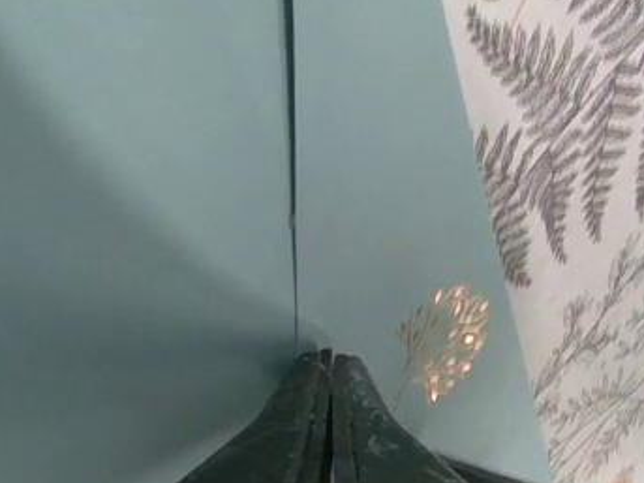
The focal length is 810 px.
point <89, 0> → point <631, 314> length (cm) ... 18
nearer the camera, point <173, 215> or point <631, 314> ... point <173, 215>
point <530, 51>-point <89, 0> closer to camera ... point <89, 0>
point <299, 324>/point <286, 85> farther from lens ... point <299, 324>
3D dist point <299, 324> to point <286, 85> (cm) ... 5
